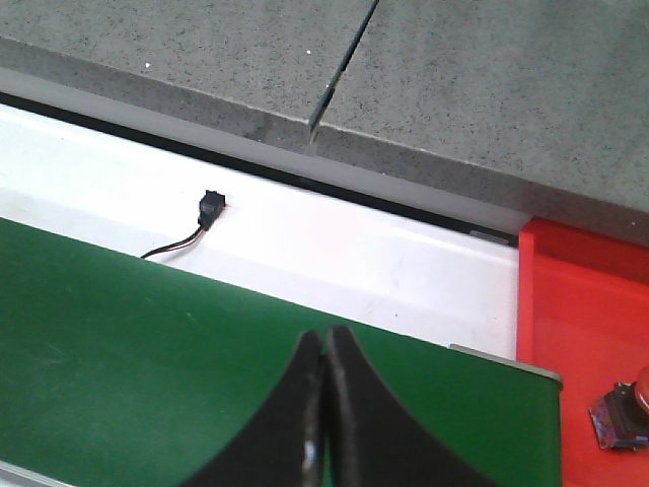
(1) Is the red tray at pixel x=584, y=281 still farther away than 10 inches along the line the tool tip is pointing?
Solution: yes
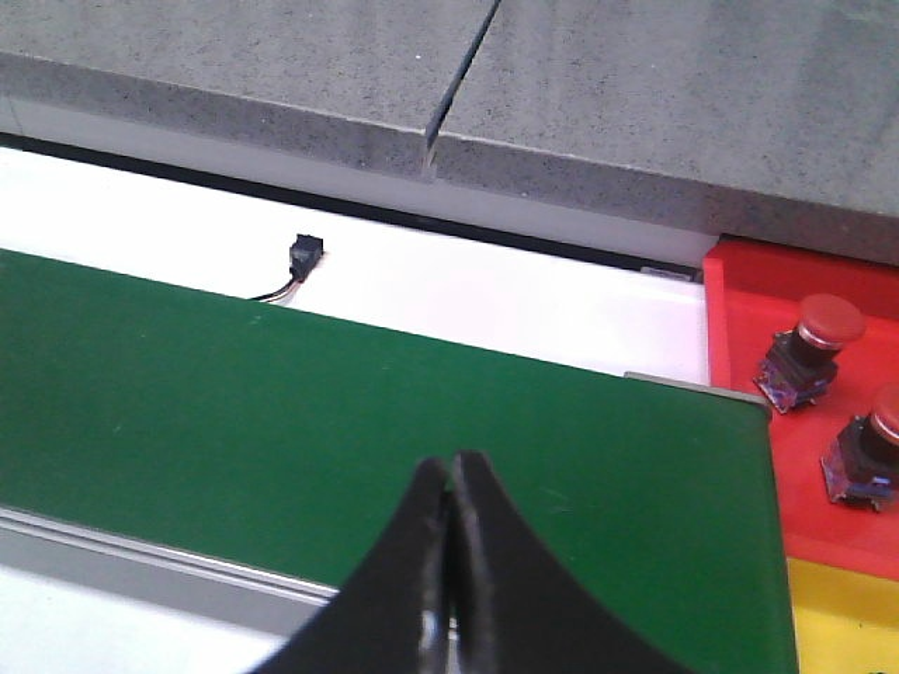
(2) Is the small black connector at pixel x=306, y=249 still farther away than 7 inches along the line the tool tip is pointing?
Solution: yes
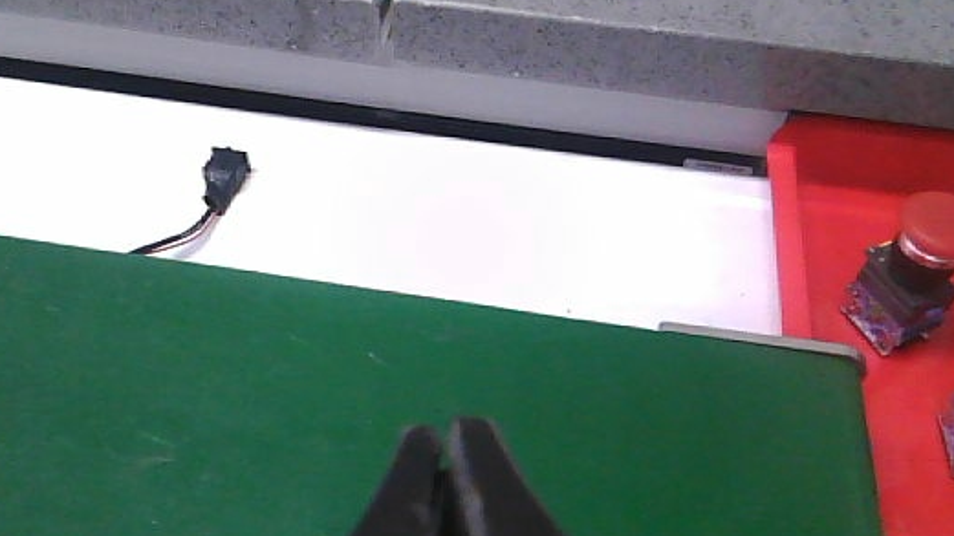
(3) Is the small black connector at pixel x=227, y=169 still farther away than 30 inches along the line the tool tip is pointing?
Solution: no
